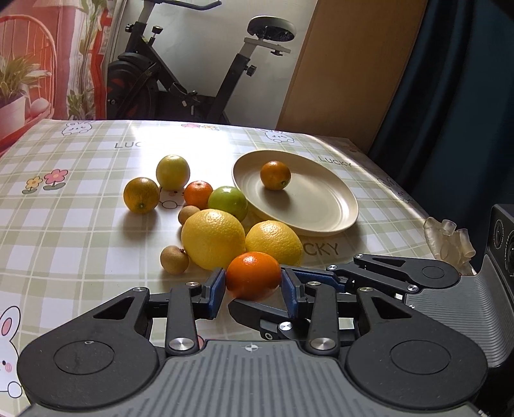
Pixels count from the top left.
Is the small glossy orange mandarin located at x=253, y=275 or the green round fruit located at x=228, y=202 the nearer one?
The small glossy orange mandarin
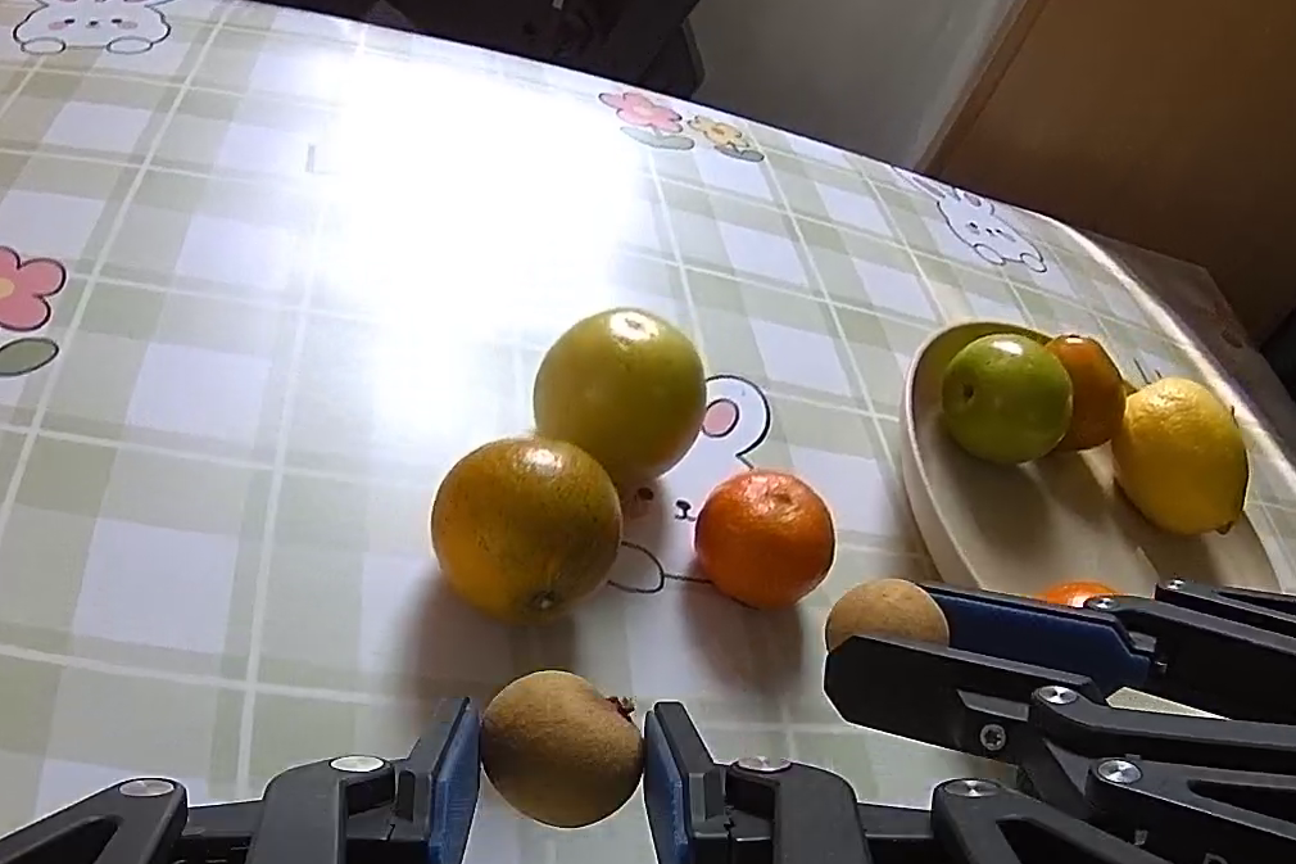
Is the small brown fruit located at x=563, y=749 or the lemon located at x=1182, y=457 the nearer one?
The small brown fruit
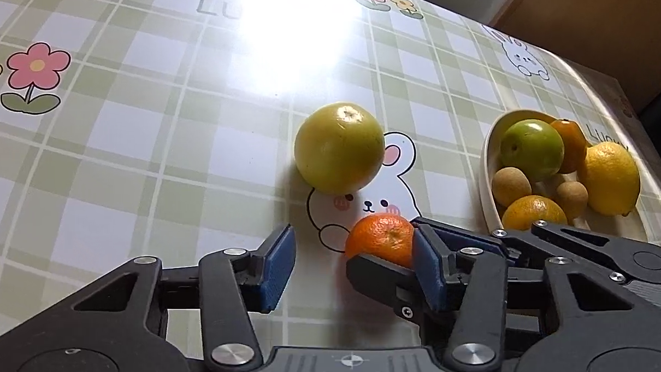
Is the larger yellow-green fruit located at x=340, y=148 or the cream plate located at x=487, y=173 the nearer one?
The larger yellow-green fruit
